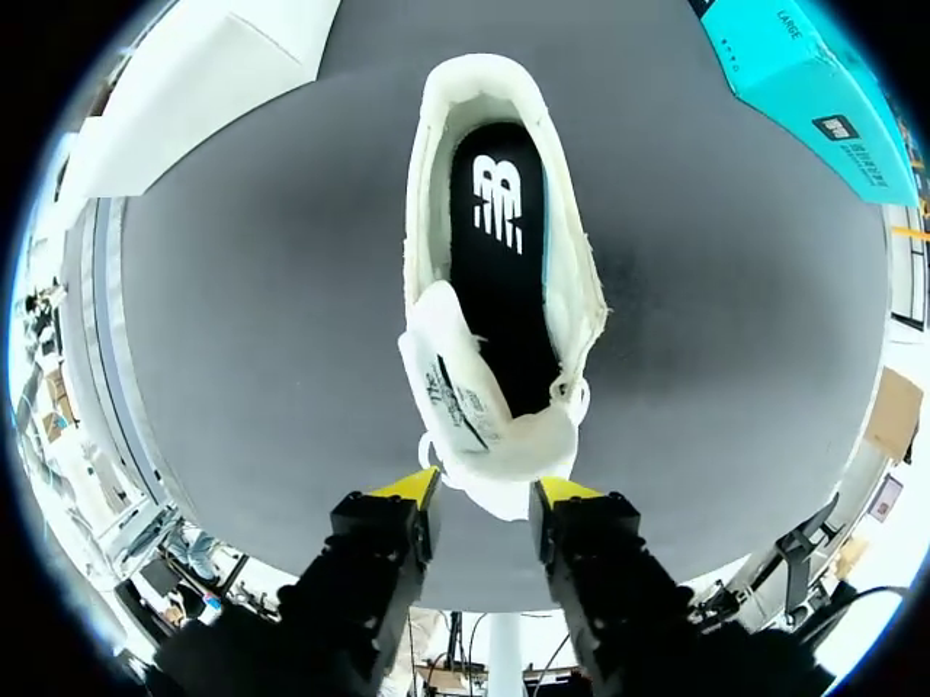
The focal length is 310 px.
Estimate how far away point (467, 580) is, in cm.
31.5
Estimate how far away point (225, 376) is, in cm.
24.5
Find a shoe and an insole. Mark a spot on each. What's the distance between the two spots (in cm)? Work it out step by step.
Shoe: pixel (504, 305), depth ≈ 18.0 cm
Insole: pixel (496, 180), depth ≈ 15.3 cm
Difference across the image ≈ 7.0 cm
Depth difference = 18.0 − 15.3 = 2.7 cm
Distance = √(difference across the image² + depth difference²) = √(7.0² + 2.7²) = 7.5 cm
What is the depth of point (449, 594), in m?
0.330
